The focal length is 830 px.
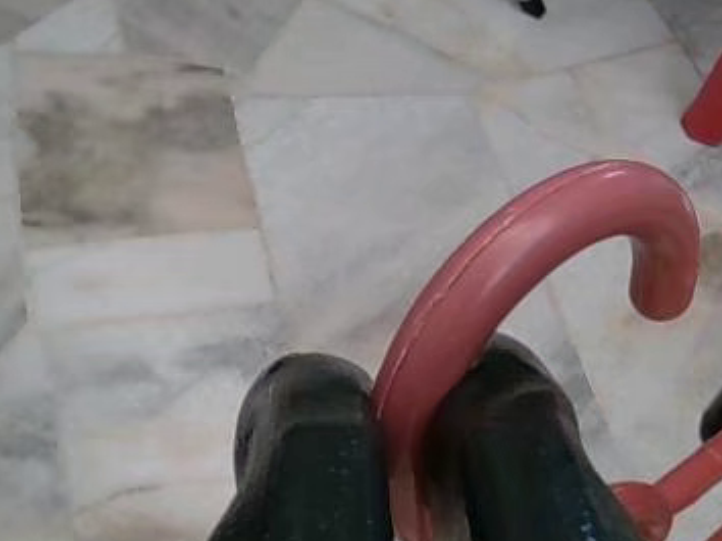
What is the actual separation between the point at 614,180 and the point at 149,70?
3.911 ft

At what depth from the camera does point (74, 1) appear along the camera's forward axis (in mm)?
1285

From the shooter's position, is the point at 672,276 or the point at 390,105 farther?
the point at 390,105

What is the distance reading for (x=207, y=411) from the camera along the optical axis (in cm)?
91.3

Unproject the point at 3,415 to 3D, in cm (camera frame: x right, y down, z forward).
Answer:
(-41.3, 16.7, 92.2)

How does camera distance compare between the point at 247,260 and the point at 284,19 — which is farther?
the point at 284,19

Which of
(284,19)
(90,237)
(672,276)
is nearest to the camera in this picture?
(672,276)

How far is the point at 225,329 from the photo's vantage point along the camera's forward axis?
965 millimetres

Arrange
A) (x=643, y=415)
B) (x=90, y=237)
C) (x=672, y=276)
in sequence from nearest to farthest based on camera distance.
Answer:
(x=672, y=276), (x=643, y=415), (x=90, y=237)

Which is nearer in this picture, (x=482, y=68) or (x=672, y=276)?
(x=672, y=276)

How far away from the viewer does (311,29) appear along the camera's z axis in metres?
1.226

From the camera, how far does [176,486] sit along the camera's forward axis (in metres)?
0.870

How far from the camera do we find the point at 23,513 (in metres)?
0.862

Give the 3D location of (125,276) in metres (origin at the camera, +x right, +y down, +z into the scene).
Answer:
(-0.292, 0.008, 1.011)

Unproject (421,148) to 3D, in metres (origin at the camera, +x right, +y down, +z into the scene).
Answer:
(0.080, -0.161, 1.100)

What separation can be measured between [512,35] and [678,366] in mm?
546

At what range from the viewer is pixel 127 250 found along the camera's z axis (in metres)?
1.034

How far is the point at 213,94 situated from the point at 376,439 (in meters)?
1.142

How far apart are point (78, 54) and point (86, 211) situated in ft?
0.960

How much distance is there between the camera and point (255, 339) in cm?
95.7

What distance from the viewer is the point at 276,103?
1153 millimetres

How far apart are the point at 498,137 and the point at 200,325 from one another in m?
0.464

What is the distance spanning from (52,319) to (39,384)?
8.6 centimetres
